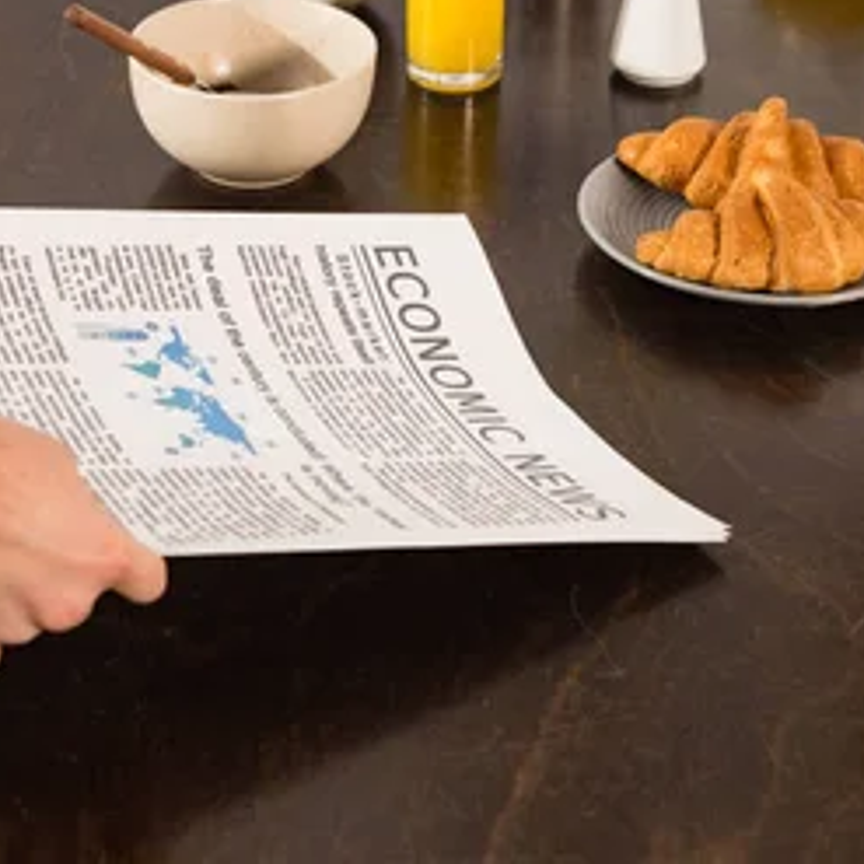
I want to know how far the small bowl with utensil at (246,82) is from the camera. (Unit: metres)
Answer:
2.10
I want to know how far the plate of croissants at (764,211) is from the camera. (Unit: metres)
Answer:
1.93
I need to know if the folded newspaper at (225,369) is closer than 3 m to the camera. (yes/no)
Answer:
Yes
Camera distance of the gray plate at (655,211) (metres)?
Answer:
1.99
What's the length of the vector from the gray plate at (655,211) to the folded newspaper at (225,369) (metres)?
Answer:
0.27
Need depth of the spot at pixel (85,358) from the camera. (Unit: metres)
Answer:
1.84
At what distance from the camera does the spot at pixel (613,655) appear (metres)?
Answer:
1.68
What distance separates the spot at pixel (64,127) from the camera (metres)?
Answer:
2.11
